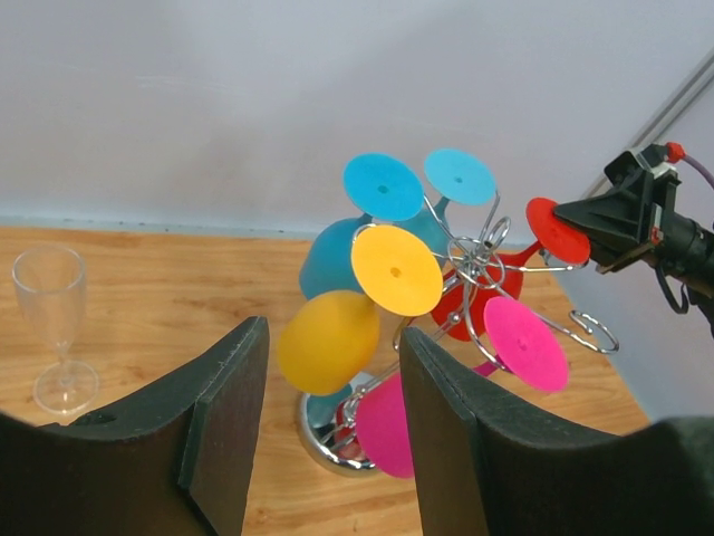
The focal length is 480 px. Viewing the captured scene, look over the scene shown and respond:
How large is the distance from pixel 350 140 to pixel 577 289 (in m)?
0.630

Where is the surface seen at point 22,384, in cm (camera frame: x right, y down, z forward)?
(-37.4, 13.0, 51.3)

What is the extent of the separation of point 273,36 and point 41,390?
1.628 ft

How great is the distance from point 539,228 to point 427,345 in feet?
1.185

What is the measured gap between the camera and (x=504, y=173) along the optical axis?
35.47 inches

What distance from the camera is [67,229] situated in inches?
26.45

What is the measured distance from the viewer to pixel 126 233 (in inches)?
27.67

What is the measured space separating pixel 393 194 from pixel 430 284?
3.93 inches

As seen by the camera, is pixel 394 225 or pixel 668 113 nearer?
pixel 394 225

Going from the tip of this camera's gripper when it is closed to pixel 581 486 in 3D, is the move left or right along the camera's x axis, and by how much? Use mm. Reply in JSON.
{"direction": "right", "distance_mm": 29}

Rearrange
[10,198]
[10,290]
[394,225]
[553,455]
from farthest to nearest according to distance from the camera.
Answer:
[10,198]
[10,290]
[394,225]
[553,455]

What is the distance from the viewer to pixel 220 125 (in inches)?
25.97

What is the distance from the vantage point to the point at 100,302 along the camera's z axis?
0.615 metres

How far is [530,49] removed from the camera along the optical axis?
2.336 ft

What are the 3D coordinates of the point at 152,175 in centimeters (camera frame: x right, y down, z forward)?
(-29.8, -13.4, 68.5)

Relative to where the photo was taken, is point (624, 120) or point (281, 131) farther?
point (624, 120)

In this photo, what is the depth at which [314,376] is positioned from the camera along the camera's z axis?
1.358 feet

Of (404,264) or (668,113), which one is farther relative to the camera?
(668,113)

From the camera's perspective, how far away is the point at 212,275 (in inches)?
27.91

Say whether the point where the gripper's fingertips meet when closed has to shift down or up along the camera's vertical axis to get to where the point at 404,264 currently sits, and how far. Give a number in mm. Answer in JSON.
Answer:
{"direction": "up", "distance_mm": 23}

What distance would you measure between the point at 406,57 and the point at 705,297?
45.7 cm

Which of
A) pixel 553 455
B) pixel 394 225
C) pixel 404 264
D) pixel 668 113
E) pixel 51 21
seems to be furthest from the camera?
pixel 668 113

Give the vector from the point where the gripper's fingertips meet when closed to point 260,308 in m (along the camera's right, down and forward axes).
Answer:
(-0.135, 0.040, 0.552)

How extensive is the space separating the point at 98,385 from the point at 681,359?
926 mm

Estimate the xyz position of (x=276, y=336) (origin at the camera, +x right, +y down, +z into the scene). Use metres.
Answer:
(-0.116, 0.097, 0.678)

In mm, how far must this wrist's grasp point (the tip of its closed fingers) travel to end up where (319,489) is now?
475

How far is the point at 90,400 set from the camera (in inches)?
20.83
